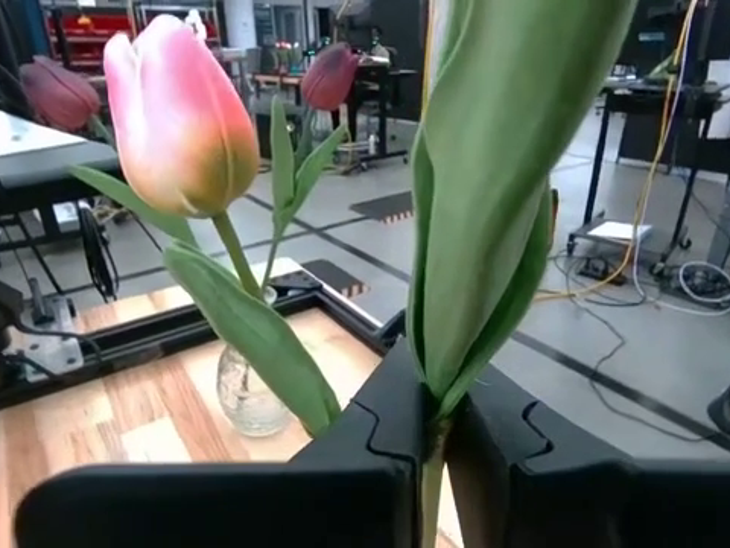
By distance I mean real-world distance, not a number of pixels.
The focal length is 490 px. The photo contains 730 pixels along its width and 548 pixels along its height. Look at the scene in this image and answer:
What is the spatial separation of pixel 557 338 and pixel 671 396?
20.44 inches

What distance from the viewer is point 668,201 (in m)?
3.620

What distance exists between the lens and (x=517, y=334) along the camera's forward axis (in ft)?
7.421

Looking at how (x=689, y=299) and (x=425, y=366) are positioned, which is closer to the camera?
(x=425, y=366)

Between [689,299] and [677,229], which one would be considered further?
[677,229]

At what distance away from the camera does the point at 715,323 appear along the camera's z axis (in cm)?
228.1

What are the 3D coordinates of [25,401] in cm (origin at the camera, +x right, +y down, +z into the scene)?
(-34.7, 13.0, 51.0)

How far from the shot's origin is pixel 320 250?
316.4cm

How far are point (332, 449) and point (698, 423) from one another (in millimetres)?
2063

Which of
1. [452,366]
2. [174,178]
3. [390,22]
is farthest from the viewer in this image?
[390,22]

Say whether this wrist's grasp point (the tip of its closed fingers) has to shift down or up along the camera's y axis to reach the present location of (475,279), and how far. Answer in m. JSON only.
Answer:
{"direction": "up", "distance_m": 0.018}

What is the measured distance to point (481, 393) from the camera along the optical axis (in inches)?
3.00

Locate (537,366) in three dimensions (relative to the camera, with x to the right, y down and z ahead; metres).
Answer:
(0.722, 0.384, 2.021)

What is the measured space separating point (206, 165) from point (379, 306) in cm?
234.5

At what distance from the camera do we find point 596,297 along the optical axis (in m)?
2.568

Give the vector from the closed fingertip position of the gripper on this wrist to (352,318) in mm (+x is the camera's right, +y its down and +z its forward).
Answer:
(-30, 38, 517)

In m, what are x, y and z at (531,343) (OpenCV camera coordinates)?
(0.755, 0.313, 2.193)

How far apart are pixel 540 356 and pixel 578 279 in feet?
2.896

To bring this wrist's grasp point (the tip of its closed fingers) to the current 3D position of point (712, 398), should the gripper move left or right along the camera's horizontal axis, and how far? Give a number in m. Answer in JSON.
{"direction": "right", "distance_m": 1.302}

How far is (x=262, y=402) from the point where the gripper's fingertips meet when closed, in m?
0.369

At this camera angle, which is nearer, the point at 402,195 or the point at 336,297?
the point at 336,297

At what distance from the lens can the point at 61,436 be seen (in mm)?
467

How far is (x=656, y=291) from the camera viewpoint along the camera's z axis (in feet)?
8.487

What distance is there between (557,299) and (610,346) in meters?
0.467

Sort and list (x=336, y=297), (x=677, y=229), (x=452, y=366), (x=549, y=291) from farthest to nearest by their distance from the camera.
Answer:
(x=677, y=229) > (x=549, y=291) > (x=336, y=297) > (x=452, y=366)

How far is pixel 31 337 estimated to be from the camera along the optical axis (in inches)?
22.57

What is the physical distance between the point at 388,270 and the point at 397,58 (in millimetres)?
3027
